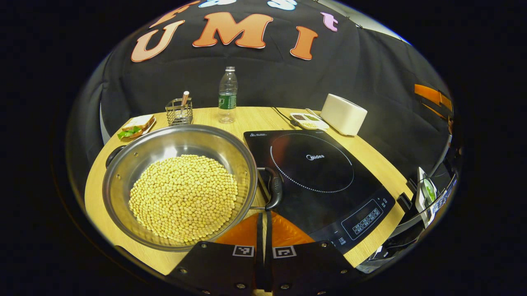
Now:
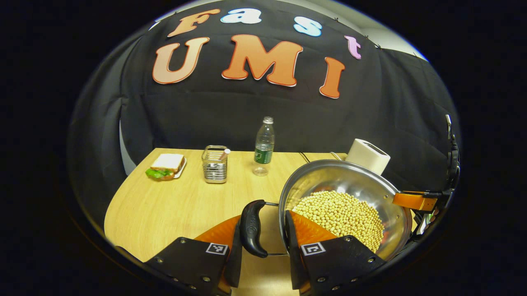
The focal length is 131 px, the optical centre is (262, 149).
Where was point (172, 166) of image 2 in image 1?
[140, 123]
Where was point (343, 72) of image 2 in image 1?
[316, 38]
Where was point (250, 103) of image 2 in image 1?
[219, 65]
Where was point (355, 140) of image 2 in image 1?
[329, 95]
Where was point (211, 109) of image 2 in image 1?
[182, 74]
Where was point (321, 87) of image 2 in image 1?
[292, 49]
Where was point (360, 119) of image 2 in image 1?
[336, 81]
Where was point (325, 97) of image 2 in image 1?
[297, 58]
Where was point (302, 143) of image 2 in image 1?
[274, 99]
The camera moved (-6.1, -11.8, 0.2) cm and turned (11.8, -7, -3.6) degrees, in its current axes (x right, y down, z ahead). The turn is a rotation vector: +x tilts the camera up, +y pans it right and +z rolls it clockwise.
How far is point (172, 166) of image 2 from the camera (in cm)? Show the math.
Match in image 1: (140, 123)
Lens distortion: too large to triangulate
Depth by eye ≈ 35.9 cm
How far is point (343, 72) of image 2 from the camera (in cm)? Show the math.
Match in image 1: (316, 38)
Lens distortion: too large to triangulate
Depth by eye ≈ 56.2 cm
